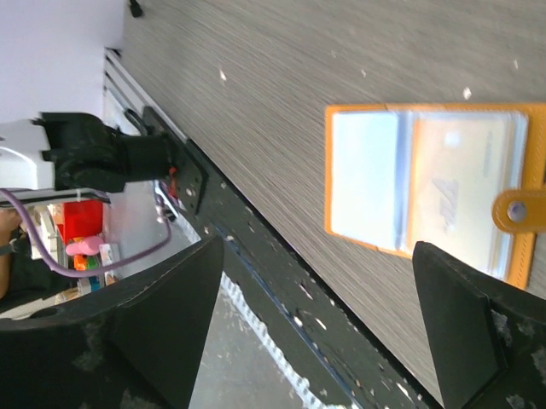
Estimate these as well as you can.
**my fingertips and the card holder at (526, 209): how far apart?**
roughly 102mm

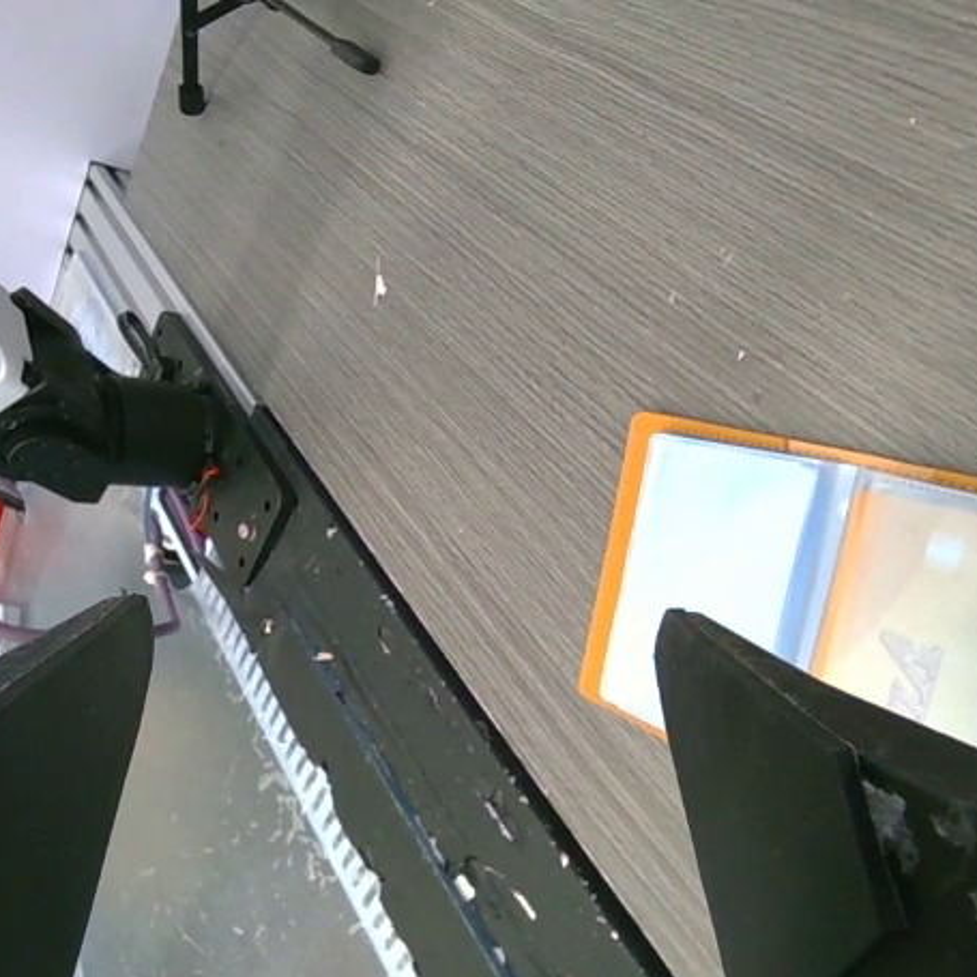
**my fingertips and the pale gold credit card at (960, 580): how far apart?**
roughly 166mm

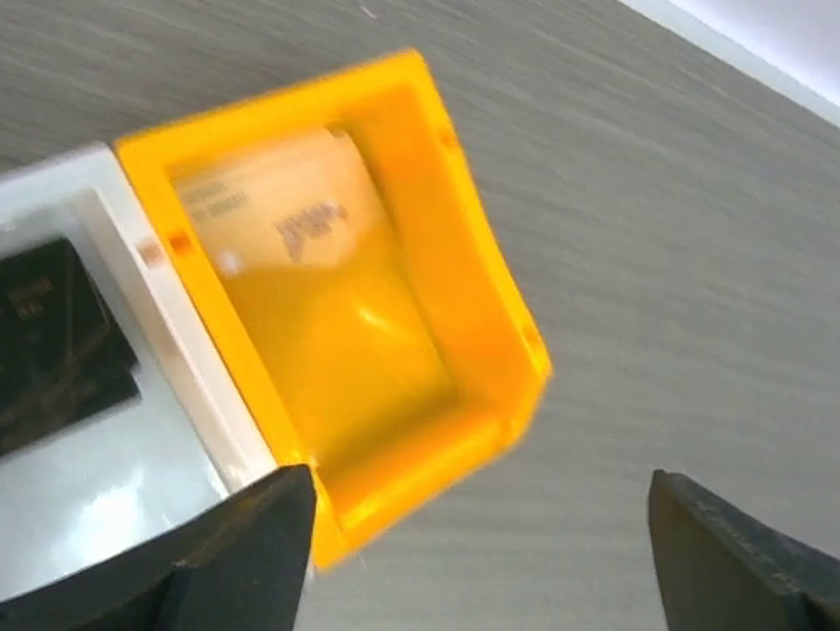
**my fingertips and the orange bin at (305, 186): how far apart?**
roughly 216mm

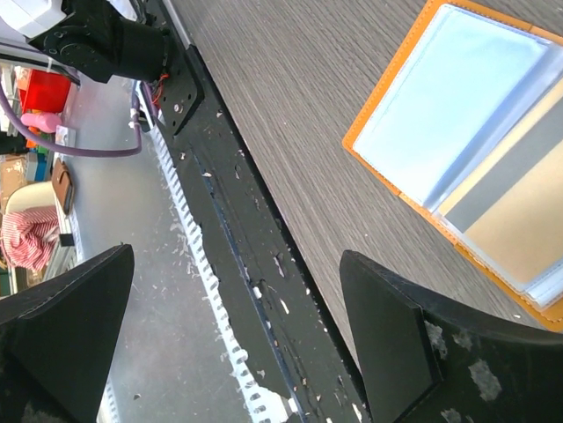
**my fingertips and the card holder at (555, 279): how far apart?**
roughly 146mm

